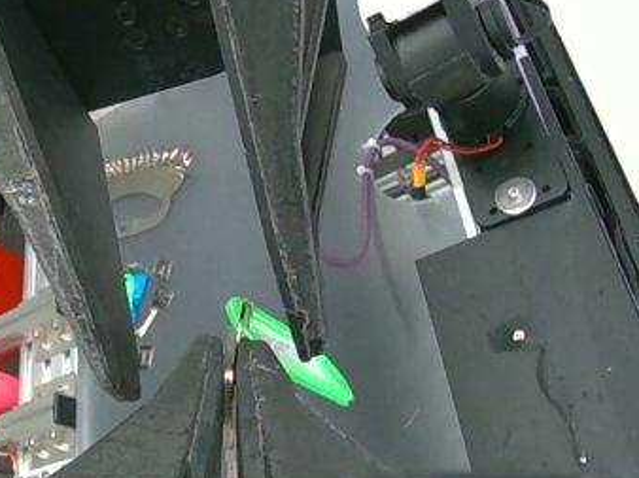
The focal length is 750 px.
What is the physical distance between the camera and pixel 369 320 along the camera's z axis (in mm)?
586

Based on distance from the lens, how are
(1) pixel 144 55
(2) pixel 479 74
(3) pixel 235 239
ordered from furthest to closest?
(3) pixel 235 239
(2) pixel 479 74
(1) pixel 144 55

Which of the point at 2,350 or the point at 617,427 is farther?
the point at 2,350

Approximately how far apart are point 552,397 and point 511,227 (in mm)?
128

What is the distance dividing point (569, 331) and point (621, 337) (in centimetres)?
3.1

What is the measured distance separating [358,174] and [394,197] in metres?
0.04

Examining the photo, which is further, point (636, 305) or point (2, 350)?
point (2, 350)

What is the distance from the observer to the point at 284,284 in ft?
0.45

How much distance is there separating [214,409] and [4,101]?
0.211ft

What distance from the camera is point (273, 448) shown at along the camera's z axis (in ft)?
0.28

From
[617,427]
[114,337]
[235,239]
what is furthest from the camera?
[235,239]

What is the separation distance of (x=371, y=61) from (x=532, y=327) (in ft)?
0.99

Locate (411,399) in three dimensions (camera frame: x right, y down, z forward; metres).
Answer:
(0.065, 0.115, 0.541)

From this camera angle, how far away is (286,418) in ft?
0.32

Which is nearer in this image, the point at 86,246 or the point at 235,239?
the point at 86,246

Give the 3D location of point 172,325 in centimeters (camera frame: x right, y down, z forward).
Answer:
(-13.9, 8.2, 69.6)

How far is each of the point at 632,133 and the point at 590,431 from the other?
21.2cm

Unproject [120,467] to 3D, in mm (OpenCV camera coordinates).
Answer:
(-22, 25, 78)

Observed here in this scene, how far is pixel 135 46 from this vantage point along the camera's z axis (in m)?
0.17

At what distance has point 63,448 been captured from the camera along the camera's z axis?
0.69 meters

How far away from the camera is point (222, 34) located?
12.6cm

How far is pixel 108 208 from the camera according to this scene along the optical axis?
0.17 metres

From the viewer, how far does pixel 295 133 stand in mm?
129
